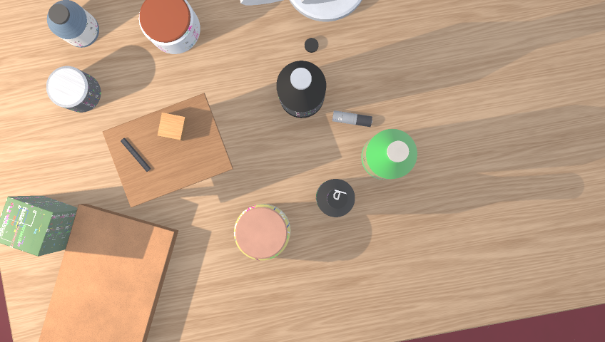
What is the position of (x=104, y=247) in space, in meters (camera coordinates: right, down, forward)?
(-0.321, 0.124, 1.845)

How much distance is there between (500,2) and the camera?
1.91 meters

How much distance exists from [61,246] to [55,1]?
416 mm

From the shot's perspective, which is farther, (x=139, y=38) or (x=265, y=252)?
(x=139, y=38)

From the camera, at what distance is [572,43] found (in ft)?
6.26

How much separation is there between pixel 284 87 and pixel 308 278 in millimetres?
371

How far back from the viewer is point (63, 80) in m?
1.79

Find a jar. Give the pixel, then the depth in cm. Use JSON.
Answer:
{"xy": [262, 231], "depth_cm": 179.5}

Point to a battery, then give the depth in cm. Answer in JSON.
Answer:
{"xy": [352, 118], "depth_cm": 189.1}

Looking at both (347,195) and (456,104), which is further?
(456,104)

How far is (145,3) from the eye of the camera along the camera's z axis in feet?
5.81

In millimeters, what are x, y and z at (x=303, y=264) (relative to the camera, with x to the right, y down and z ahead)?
(2, 157, 1906)

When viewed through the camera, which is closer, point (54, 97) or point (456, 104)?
point (54, 97)

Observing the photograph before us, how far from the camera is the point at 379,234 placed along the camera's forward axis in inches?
75.04

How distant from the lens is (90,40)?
1.89 metres

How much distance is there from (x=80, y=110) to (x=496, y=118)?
69.0 cm

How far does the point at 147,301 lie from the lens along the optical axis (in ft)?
6.05

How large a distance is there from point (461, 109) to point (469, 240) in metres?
0.22

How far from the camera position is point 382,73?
75.20 inches
